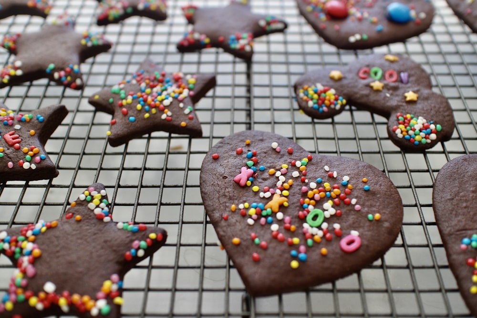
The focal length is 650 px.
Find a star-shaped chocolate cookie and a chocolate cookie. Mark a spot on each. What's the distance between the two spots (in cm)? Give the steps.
Star-shaped chocolate cookie: pixel (153, 103), depth ≈ 31.7 cm
Chocolate cookie: pixel (295, 212), depth ≈ 27.6 cm
Offset across the image ≈ 8.2 cm
Depth offset = 31.7 - 27.6 = 4.1 cm
Distance = √(offset across the image² + depth offset²) = √(8.2² + 4.1²) = 9.2 cm
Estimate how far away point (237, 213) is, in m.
0.277
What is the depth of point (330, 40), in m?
0.363
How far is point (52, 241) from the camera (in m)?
0.269
